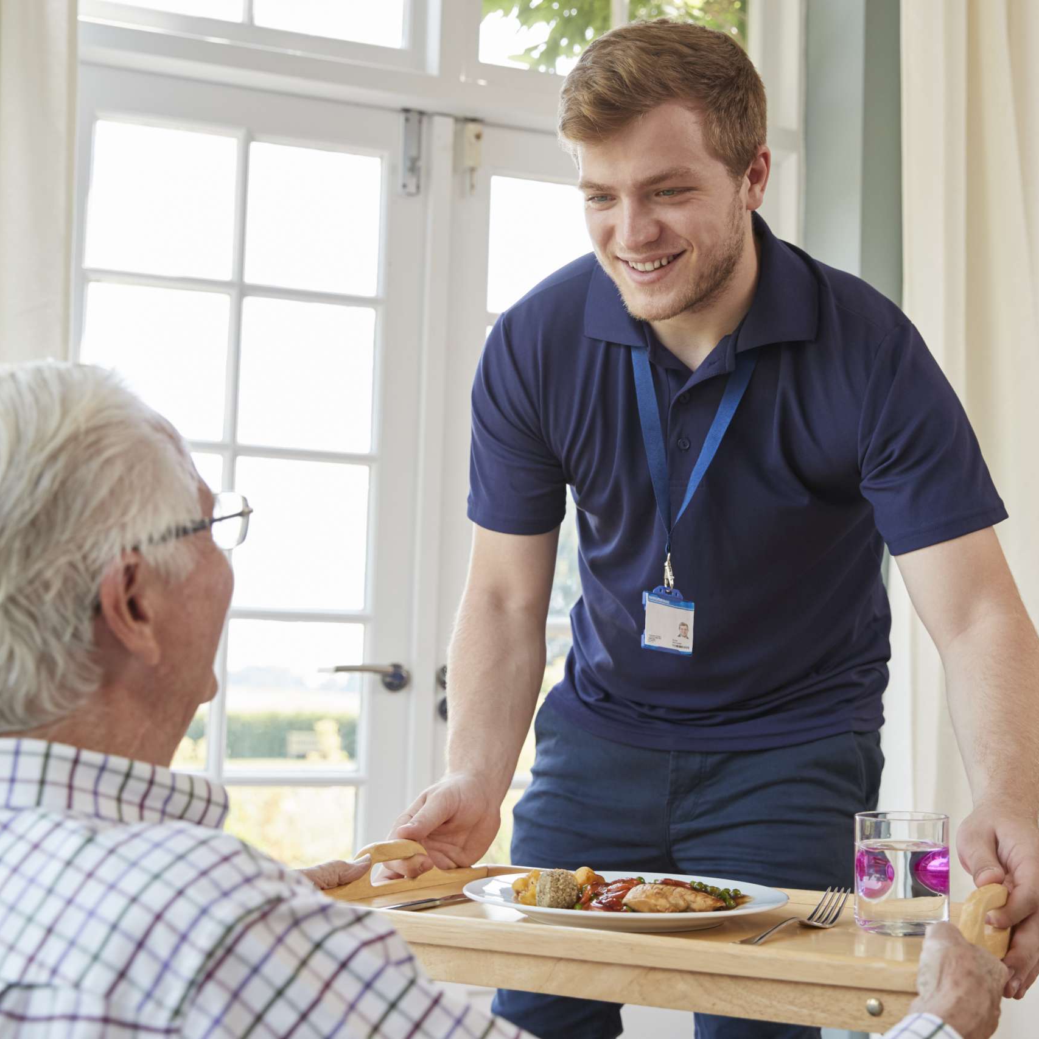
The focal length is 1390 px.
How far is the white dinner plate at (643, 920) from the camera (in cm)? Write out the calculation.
Edges: (465, 896), (789, 898)
Actual size ≈ 27.1 cm
Apparent size = sqrt((789 - 465)^2 + (898 - 896)^2) = 324 px
Distance from the camera = focal length * actual size / apparent size = 1390 * 27.1 / 324 = 116.3 cm
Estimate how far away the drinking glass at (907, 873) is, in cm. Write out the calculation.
Edges: (901, 811), (901, 935)
Actual size ≈ 10.7 cm
Apparent size = 935 - 811 = 124 px
Distance from the camera = focal length * actual size / apparent size = 1390 * 10.7 / 124 = 119.9 cm
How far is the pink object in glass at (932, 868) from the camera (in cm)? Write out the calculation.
Edges: (940, 847), (940, 894)
Actual size ≈ 4.0 cm
Apparent size = 894 - 847 = 47 px
Distance from the camera = focal length * actual size / apparent size = 1390 * 4.0 / 47 = 118.3 cm
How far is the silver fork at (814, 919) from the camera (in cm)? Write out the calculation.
Edges: (748, 944), (844, 888)
Actual size ≈ 10.0 cm
Apparent size = sqrt((844 - 748)^2 + (944 - 888)^2) = 111 px
Distance from the camera = focal length * actual size / apparent size = 1390 * 10.0 / 111 = 125.2 cm
